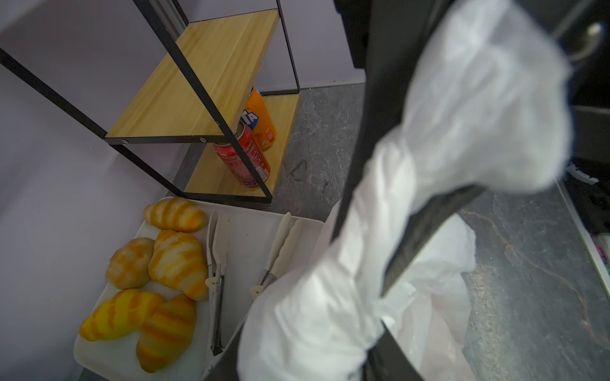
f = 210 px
(1) Would you need to slide right to line up with the white tray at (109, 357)? True or false?
Solution: False
